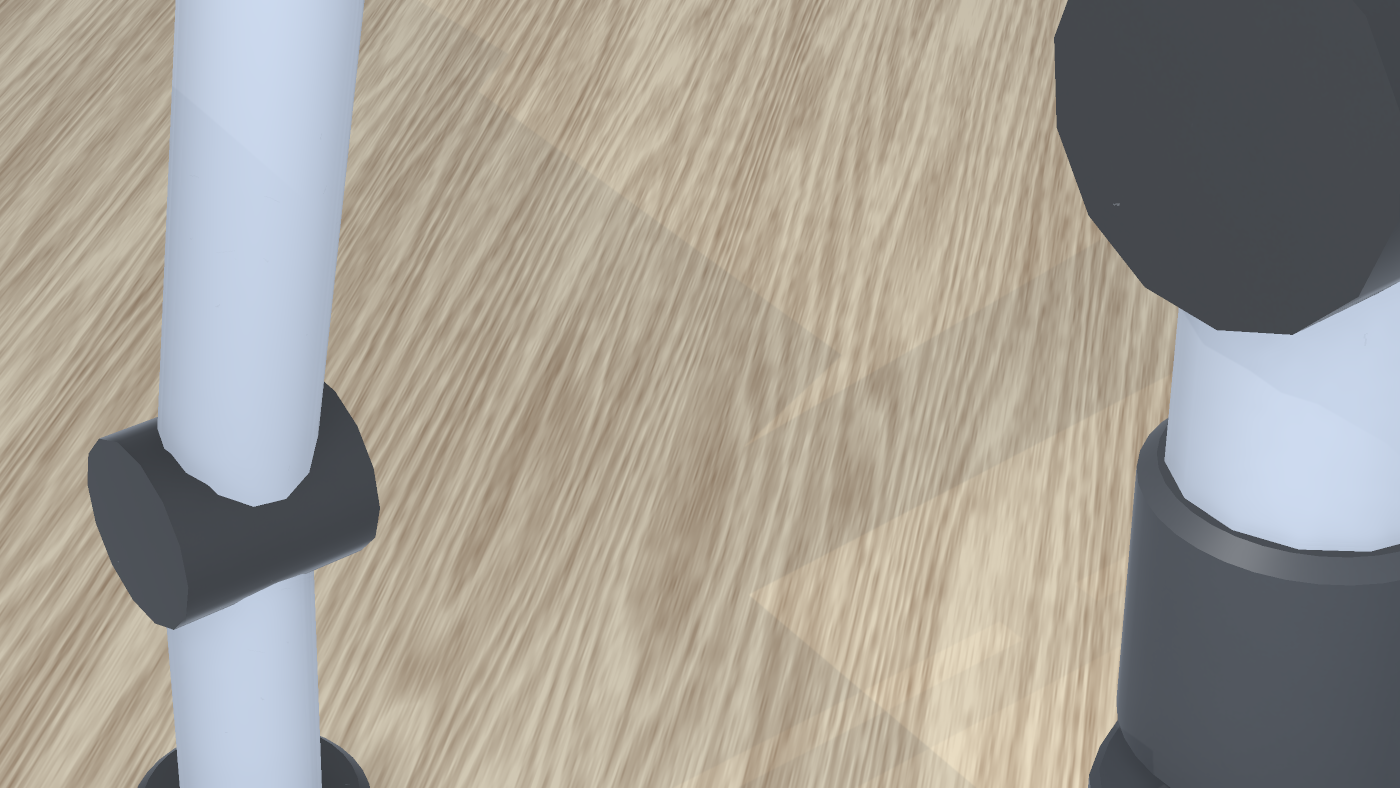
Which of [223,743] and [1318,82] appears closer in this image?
[1318,82]

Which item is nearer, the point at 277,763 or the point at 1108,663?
the point at 277,763

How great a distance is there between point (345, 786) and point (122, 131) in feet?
1.74

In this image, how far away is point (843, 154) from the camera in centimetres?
129.0

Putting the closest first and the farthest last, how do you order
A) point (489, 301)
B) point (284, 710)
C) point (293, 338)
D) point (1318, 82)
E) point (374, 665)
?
point (1318, 82)
point (293, 338)
point (284, 710)
point (374, 665)
point (489, 301)

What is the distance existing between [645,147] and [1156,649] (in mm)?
907

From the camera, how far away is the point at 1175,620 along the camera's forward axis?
390mm

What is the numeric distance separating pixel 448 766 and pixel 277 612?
15.9 cm

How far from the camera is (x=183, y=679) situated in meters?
0.78

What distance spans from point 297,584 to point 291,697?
0.04 meters

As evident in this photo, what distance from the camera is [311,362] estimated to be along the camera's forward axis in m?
0.70

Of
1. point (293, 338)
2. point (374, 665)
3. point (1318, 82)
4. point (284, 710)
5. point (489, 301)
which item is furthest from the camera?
point (489, 301)

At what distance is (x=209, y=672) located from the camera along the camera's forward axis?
77.2 cm

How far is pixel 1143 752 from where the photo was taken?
16.15 inches

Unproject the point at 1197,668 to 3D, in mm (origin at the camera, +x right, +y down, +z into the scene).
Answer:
(79, 43, 390)

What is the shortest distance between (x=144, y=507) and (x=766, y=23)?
74.9 cm

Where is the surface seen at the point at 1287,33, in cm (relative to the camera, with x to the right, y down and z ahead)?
(7.7, -4.7, 32.3)

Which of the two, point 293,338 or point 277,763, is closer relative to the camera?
point 293,338

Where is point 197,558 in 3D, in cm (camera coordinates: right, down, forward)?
(-14.7, 4.8, 72.2)

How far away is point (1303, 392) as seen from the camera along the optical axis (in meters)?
0.36

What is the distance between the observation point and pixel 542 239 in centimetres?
120.3

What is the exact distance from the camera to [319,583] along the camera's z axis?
3.220ft

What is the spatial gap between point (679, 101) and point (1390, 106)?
1.02 m
